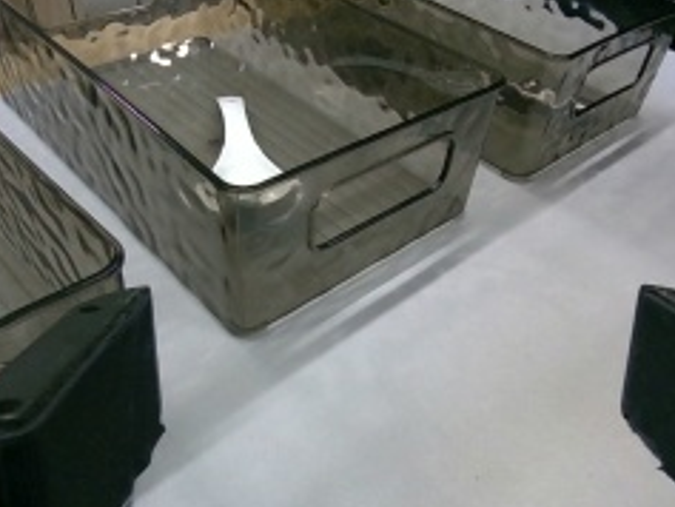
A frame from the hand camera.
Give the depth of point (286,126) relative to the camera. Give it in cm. 37.9 cm
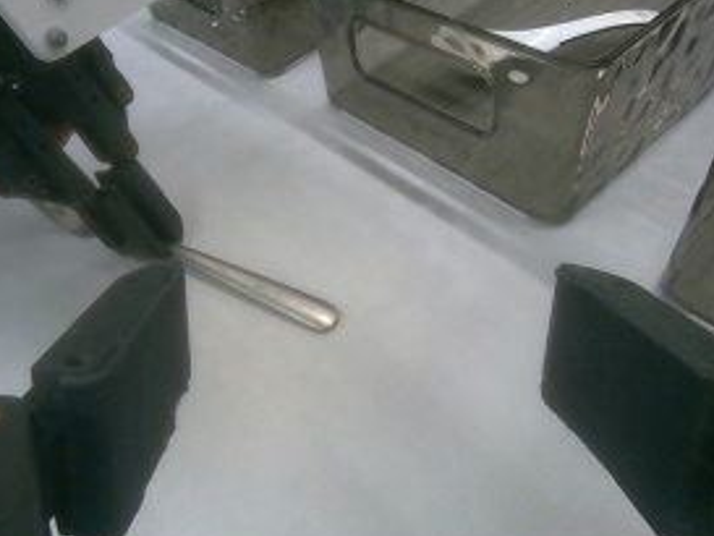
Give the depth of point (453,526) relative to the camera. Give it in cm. 17.3 cm
